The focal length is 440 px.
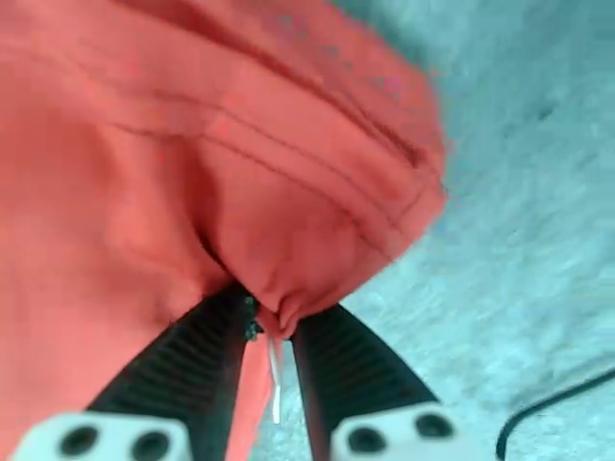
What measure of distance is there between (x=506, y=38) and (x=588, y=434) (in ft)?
0.64

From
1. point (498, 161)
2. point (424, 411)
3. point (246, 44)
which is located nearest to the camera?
point (424, 411)

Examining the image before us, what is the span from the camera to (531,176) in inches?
5.21

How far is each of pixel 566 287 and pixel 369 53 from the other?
11.3 centimetres

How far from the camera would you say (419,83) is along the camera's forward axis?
0.11 meters

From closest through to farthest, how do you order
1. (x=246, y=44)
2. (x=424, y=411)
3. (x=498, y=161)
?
1. (x=424, y=411)
2. (x=246, y=44)
3. (x=498, y=161)

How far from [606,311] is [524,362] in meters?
0.04

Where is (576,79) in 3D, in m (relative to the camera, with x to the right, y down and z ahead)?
(0.074, -0.040, 0.118)

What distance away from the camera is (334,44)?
0.341 ft

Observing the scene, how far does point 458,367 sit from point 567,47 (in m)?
0.12

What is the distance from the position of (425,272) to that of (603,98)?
0.236 feet

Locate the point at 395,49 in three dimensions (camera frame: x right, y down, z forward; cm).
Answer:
(2.4, -4.5, 11.1)

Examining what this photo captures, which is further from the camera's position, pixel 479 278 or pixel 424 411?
pixel 479 278

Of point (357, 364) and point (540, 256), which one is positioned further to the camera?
point (540, 256)

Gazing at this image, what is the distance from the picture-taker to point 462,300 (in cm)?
15.7

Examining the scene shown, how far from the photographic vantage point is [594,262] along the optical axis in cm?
15.1

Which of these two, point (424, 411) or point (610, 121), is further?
point (610, 121)

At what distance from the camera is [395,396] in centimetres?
8.5

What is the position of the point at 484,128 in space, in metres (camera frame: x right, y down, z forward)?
(0.052, -0.028, 0.124)

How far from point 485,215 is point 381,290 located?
0.04m

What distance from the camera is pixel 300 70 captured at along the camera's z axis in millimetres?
105

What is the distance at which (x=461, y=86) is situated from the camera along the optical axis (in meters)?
0.12

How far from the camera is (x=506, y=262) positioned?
149 mm
